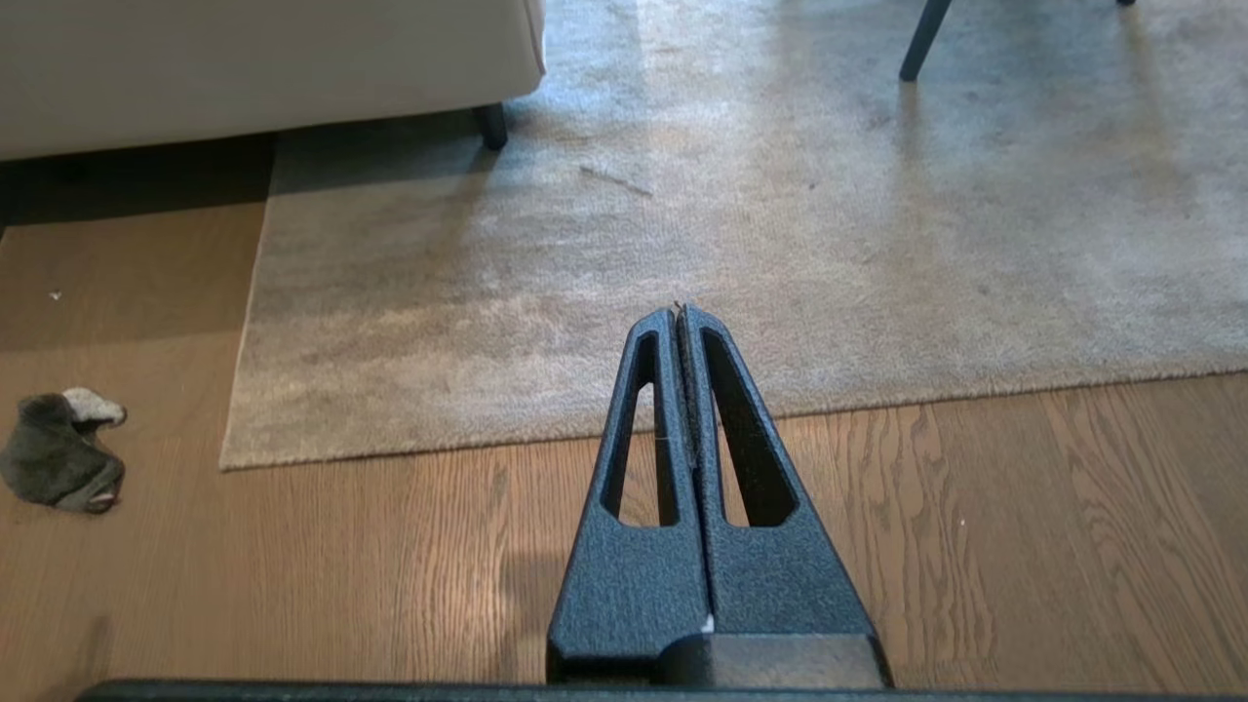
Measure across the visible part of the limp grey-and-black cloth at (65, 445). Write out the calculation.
Real size ≈ 15.0 cm
Opposite edges: (52, 505), (79, 388)
Apparent size = √((79 − 52)² + (505 − 388)²) = 120 px
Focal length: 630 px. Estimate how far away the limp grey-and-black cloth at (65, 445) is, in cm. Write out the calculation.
Depth = focal length × real size / apparent size = 630 × 15.0 / 120 = 78.8 cm
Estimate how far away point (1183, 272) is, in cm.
78.0
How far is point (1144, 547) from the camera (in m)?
0.67
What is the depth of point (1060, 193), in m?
0.83
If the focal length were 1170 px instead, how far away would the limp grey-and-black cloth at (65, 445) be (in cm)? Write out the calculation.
Depth = focal length × real size / apparent size = 1170 × 15.0 / 120 = 146.2 cm
